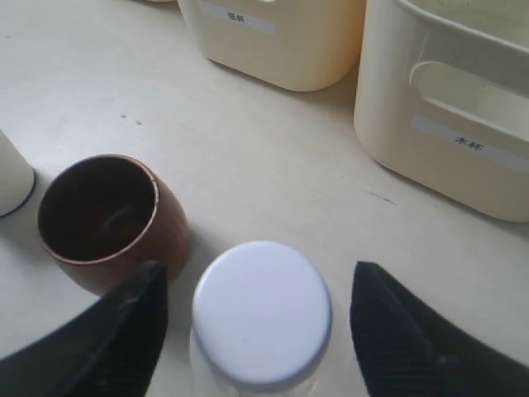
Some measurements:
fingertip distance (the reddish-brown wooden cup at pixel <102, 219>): 176 mm.
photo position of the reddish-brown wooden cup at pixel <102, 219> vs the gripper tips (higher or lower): Higher.
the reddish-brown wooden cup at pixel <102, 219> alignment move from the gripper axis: Left 101 mm, then down 43 mm.
